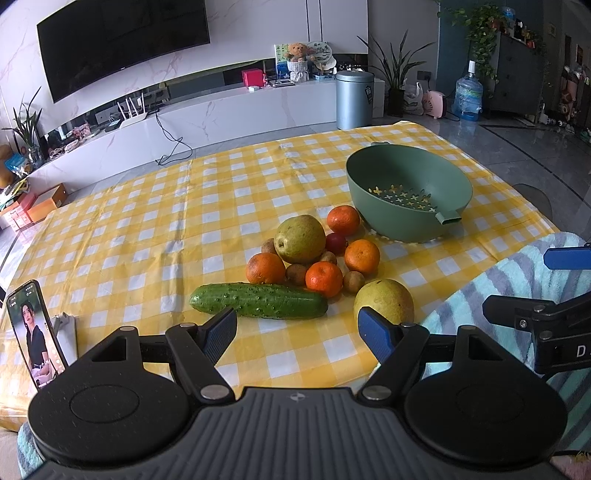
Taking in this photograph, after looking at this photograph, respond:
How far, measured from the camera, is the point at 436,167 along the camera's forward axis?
1.356ft

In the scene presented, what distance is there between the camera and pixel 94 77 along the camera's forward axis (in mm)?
1183

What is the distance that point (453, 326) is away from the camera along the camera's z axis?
22.0 centimetres

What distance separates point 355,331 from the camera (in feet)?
0.939

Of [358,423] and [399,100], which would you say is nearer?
[358,423]

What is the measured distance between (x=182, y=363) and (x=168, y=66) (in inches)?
79.69

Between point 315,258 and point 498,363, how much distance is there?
282mm

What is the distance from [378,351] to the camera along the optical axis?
109mm

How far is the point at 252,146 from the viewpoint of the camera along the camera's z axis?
64.6 centimetres

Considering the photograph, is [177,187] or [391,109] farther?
[391,109]

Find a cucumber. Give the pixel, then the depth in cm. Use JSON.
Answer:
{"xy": [259, 301], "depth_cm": 28.5}

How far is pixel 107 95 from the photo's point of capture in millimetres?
1378

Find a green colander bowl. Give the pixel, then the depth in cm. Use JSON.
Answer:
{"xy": [408, 192], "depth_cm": 45.8}

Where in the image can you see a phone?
(31,332)

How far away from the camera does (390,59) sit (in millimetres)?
1740

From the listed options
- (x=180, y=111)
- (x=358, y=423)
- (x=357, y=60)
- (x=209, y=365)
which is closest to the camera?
(x=358, y=423)

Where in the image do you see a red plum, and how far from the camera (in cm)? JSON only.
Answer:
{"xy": [336, 243], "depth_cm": 36.1}

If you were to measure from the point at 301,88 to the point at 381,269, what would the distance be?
1.656 metres

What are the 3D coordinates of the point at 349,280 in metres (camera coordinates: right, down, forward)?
(0.061, 0.039, 0.311)

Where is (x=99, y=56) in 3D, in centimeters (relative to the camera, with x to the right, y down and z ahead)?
(-127.1, -123.2, 110.2)

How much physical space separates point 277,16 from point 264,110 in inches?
28.95

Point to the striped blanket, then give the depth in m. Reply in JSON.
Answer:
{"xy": [517, 288], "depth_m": 0.190}

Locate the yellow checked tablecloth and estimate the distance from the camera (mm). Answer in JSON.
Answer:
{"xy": [148, 229], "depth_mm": 443}
